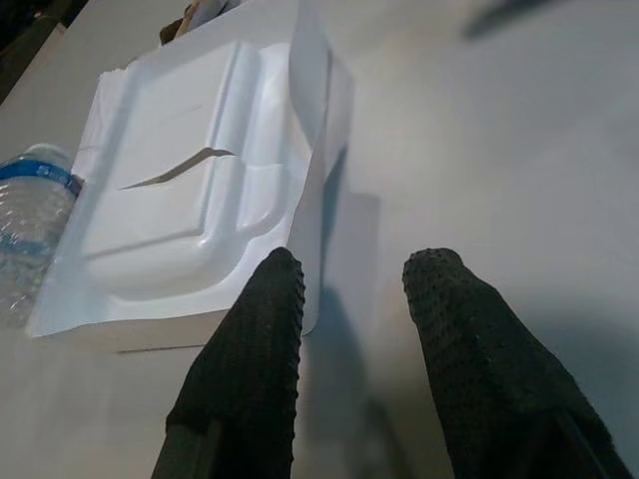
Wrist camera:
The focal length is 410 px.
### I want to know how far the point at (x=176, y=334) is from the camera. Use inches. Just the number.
5.6

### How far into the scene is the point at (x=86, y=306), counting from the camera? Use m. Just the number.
0.150

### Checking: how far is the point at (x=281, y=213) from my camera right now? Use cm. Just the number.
13.7

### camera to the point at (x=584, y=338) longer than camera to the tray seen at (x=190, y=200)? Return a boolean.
false

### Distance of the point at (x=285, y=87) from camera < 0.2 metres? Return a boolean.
true

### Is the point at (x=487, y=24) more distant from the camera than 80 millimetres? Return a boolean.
true

